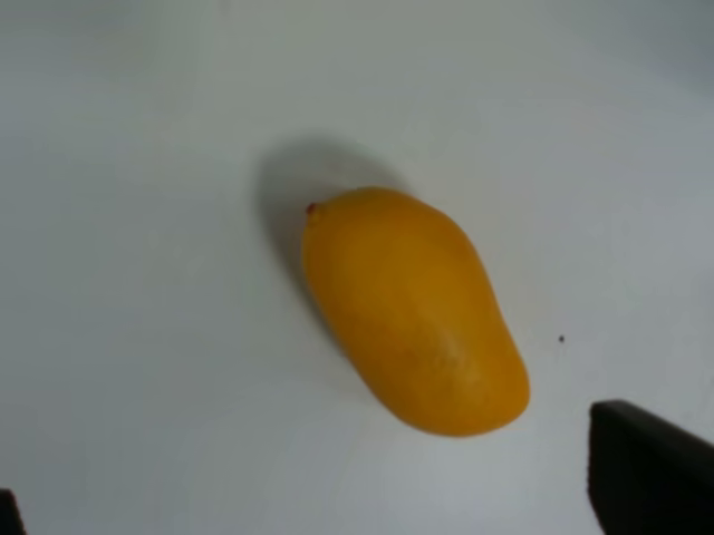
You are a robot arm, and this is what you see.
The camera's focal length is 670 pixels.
Depth reading at the spot at (611, 188)? Use centimetres. Round it. Spell it out.
Answer: Thirty-four centimetres
Depth reading at the spot at (153, 408)? Use centimetres. Round it. Spell it out.
Answer: Thirty-one centimetres
Depth reading at the spot at (222, 200)? Use centimetres. Round it. Spell it out.
Answer: Thirty centimetres
Depth reading at the spot at (592, 40)? Use centimetres. Round it. Spell it out.
Answer: Thirty-two centimetres
